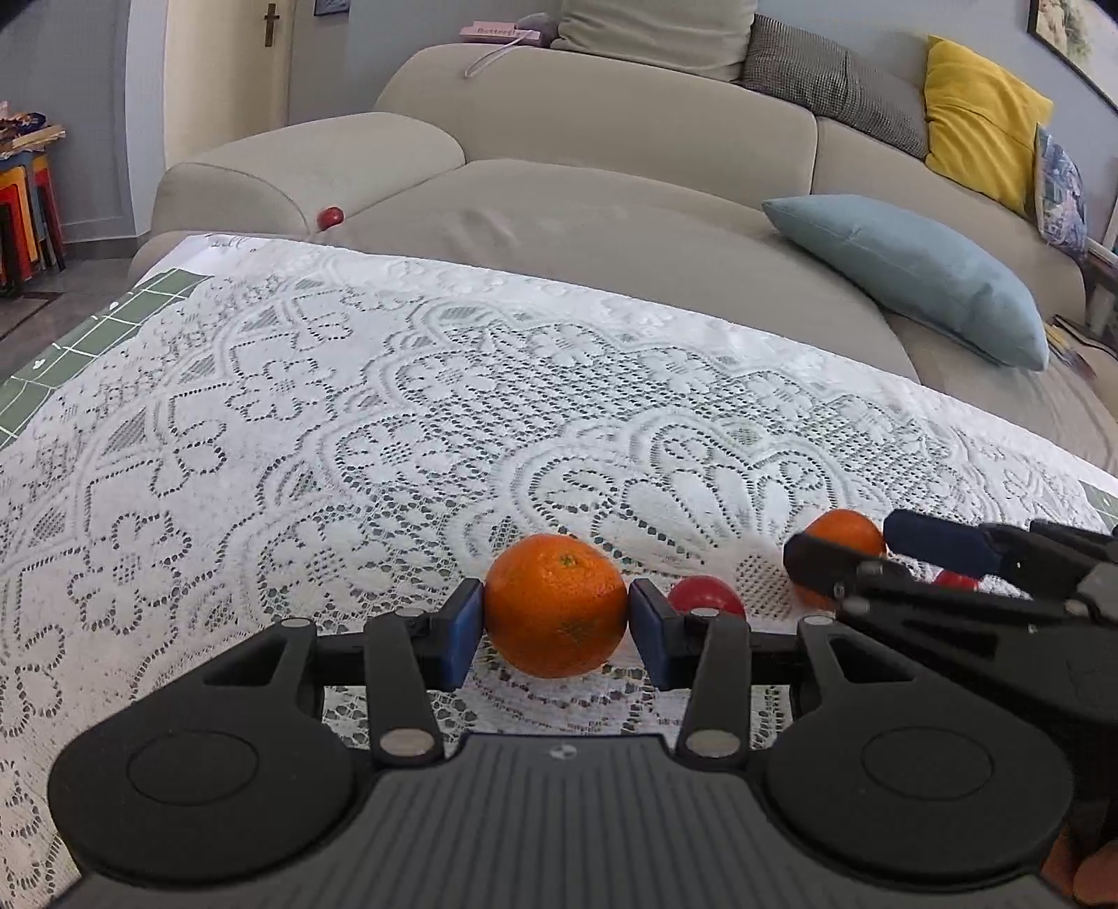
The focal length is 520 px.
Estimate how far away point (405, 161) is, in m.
0.743
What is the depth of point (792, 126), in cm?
88.1
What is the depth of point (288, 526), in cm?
19.7
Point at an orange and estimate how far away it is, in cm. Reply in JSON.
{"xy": [557, 604], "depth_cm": 13.9}
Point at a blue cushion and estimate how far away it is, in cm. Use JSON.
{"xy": [922, 269], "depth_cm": 52.0}
